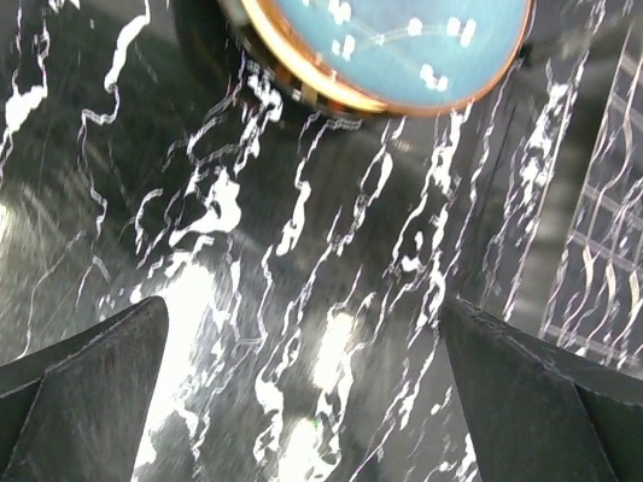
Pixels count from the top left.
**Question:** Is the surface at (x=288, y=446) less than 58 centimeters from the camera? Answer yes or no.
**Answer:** Yes

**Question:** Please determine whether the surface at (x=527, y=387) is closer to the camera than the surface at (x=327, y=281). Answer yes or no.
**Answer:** Yes

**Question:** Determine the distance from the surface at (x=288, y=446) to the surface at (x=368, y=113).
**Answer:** approx 24.7 centimeters

